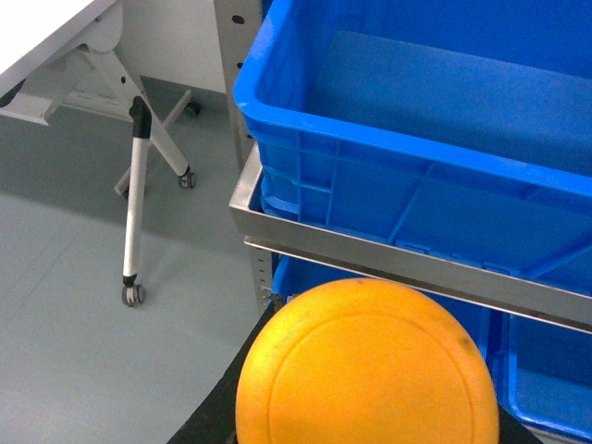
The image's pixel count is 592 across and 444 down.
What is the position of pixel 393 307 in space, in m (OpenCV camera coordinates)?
(0.016, 0.013, 0.065)

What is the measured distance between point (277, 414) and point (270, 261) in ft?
2.279

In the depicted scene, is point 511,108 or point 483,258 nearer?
point 483,258

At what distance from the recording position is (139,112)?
3.023 ft

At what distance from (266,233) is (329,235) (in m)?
0.073

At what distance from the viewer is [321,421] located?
0.062 metres

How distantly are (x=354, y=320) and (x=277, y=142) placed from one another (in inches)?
8.74

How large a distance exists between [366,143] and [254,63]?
0.104 metres

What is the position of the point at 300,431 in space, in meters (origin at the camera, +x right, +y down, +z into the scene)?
(0.000, 0.033, 0.061)

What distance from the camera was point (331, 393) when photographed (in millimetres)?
62

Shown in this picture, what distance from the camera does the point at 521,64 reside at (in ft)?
1.635

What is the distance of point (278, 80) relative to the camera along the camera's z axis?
12.10 inches

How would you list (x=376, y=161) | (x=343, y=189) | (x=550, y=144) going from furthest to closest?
(x=550, y=144)
(x=343, y=189)
(x=376, y=161)

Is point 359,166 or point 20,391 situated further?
point 20,391

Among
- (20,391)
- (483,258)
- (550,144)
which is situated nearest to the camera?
(483,258)

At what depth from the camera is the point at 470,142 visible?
17.78 inches

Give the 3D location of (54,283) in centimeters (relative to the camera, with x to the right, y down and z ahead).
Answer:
(-74.9, 15.8, 111.0)

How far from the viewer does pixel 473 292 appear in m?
0.397

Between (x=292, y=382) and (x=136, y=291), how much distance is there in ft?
3.683

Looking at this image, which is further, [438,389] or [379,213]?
[379,213]

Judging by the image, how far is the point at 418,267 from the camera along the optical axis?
380 millimetres

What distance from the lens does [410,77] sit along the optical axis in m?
0.491

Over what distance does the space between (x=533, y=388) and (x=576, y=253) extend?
62.5 centimetres
